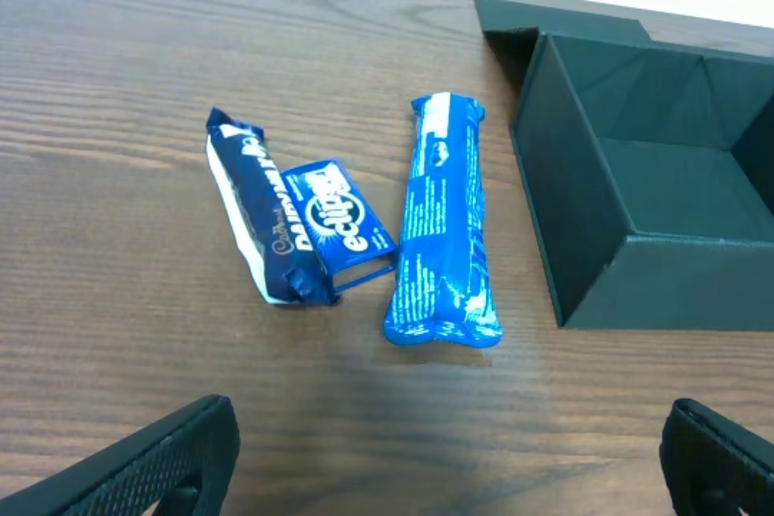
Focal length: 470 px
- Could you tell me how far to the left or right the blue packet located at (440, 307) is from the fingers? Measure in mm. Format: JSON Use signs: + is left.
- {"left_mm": 2}
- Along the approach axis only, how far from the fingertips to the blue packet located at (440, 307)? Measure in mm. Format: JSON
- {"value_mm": 117}
